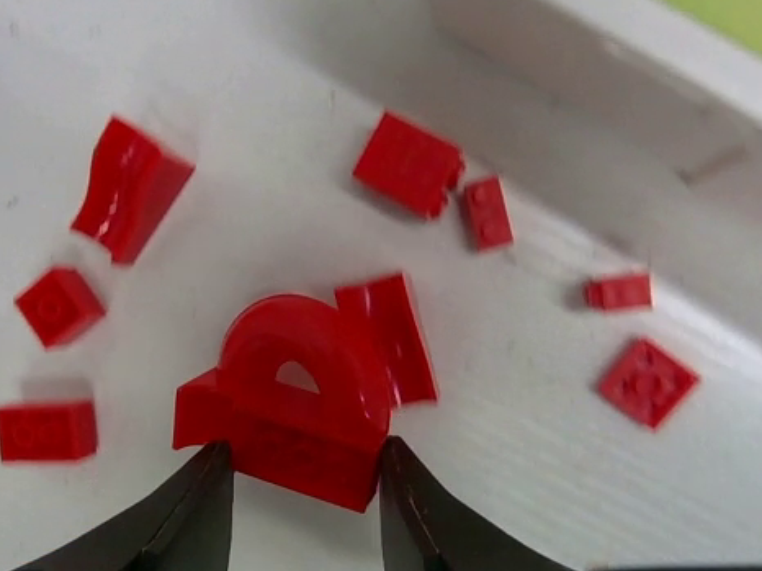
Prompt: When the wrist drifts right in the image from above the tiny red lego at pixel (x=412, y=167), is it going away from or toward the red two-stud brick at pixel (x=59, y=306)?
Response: away from

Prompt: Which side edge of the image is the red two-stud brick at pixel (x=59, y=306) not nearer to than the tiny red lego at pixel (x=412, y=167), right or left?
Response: right

